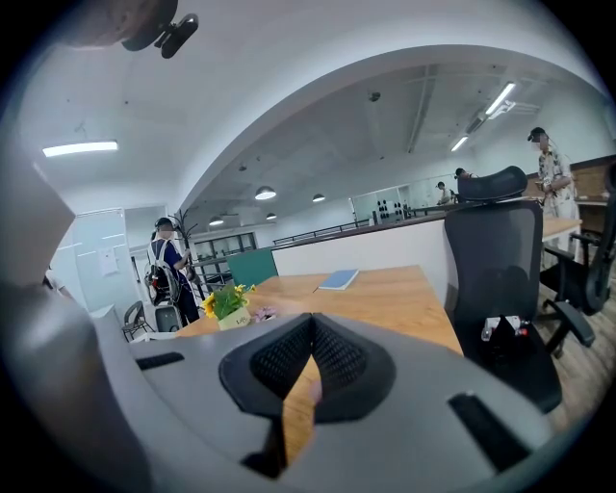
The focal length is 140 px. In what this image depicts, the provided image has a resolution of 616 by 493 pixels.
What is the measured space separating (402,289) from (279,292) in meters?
0.602

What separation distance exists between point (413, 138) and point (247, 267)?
18.170 feet

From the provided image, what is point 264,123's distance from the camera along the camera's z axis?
108.1 centimetres

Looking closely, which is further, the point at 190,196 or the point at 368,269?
the point at 190,196

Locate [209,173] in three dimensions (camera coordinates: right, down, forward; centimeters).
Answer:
(-135.5, -91.2, 158.4)

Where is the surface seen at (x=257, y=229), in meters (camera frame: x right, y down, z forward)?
(-2.133, -0.510, 5.496)

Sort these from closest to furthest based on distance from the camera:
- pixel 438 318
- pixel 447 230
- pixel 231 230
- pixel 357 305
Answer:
pixel 438 318 < pixel 357 305 < pixel 447 230 < pixel 231 230

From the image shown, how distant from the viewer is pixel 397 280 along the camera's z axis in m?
0.570

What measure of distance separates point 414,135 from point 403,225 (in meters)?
4.872

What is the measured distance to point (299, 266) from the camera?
996mm

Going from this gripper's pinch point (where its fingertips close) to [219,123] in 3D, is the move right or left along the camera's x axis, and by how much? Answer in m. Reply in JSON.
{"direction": "left", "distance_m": 1.103}

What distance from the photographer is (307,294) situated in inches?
26.47

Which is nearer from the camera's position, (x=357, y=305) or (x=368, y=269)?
(x=357, y=305)

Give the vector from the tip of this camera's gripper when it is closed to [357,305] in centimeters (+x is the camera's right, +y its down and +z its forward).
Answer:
(17.1, 17.3, 37.5)

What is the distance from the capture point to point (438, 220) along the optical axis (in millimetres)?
569

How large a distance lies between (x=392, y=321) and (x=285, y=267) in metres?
0.821

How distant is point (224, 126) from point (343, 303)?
6.720 ft

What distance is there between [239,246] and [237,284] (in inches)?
164.33

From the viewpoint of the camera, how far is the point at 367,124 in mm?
2909

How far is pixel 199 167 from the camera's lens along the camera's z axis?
5.273 ft

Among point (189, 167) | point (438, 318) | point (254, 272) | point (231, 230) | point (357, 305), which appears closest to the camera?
point (438, 318)

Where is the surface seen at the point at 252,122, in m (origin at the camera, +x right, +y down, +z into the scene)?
(-0.532, -1.081, 1.035)

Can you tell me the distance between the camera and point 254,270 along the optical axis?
4.006 feet

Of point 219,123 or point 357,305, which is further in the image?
point 219,123

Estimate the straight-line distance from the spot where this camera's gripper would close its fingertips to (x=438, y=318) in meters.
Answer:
0.423

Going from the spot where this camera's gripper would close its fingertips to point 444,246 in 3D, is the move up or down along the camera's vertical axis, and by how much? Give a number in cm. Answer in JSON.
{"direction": "up", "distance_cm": 3.6}

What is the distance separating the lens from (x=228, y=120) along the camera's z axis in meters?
1.205
